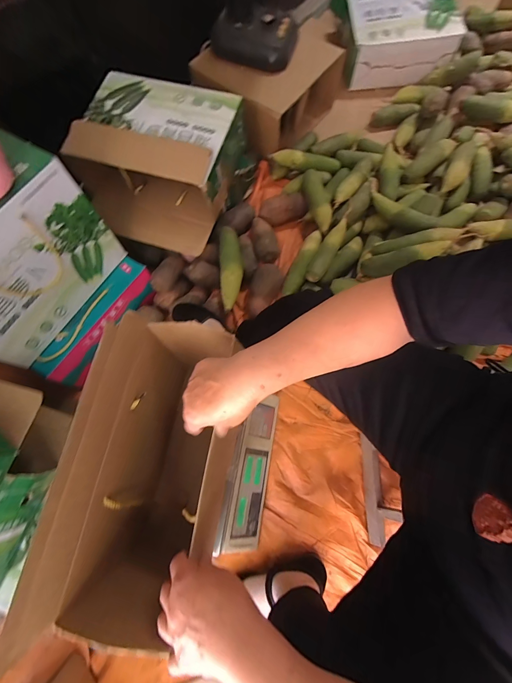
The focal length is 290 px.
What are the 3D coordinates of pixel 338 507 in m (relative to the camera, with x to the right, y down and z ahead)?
(0.189, 0.379, 0.662)

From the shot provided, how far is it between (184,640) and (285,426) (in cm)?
48.0

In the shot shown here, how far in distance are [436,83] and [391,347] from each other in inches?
49.67

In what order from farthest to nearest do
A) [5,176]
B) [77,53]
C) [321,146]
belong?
1. [321,146]
2. [77,53]
3. [5,176]

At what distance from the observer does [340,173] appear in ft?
2.949

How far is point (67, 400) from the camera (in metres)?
0.745

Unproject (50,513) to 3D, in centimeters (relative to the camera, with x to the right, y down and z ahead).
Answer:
(-19.3, 16.2, 27.2)

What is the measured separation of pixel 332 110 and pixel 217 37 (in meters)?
0.453

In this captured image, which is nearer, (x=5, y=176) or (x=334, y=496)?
(x=5, y=176)

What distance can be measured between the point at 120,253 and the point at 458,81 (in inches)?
50.75

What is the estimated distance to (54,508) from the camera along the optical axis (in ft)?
0.902

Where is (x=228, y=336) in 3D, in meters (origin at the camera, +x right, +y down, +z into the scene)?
(-0.040, -0.007, 0.417)

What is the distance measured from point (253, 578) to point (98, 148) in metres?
0.984

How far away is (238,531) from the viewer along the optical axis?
0.613m

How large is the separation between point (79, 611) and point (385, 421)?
44.9 centimetres

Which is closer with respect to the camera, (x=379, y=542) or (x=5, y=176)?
(x=5, y=176)

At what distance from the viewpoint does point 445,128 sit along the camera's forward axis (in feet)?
3.184

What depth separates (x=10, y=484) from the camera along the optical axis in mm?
463

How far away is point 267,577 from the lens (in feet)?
1.857

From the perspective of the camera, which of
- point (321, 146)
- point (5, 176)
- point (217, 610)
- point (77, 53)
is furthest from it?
point (321, 146)

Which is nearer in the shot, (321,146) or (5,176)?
(5,176)

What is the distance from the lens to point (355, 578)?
2.055 ft

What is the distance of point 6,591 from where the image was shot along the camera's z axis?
1.765 ft
